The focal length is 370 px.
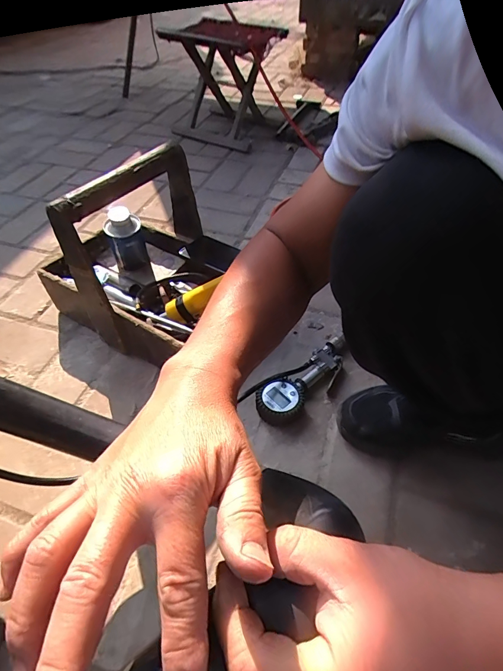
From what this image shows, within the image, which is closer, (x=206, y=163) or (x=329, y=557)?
(x=329, y=557)

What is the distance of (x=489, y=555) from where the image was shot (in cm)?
45.7

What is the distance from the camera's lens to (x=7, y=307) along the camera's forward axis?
73.0cm

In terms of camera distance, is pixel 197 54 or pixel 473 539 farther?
pixel 197 54

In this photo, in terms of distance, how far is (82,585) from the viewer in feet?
0.463

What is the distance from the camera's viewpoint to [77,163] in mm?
1098

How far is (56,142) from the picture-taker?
1186 millimetres

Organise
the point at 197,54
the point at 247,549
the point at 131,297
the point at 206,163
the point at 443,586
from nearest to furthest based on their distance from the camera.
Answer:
the point at 247,549, the point at 443,586, the point at 131,297, the point at 206,163, the point at 197,54

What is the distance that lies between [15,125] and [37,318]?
0.947m

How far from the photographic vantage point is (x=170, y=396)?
0.734 ft

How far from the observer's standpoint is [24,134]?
121.7 centimetres

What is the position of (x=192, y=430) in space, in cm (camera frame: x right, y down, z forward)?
(-3.1, 5.0, 19.5)

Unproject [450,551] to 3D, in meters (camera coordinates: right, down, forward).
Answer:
(0.248, 0.269, 0.459)

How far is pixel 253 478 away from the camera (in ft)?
0.615

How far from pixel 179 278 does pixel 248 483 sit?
22.99 inches

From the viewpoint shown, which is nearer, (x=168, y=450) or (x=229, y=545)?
(x=229, y=545)

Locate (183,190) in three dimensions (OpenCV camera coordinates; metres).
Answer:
(-0.114, -0.244, 0.622)

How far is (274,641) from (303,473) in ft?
1.235

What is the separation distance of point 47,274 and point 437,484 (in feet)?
2.341

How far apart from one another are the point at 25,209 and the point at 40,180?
0.477 ft

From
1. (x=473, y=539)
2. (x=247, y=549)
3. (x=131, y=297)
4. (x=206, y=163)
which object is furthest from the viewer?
(x=206, y=163)

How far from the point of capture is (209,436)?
193 mm

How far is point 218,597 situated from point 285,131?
137.6 cm
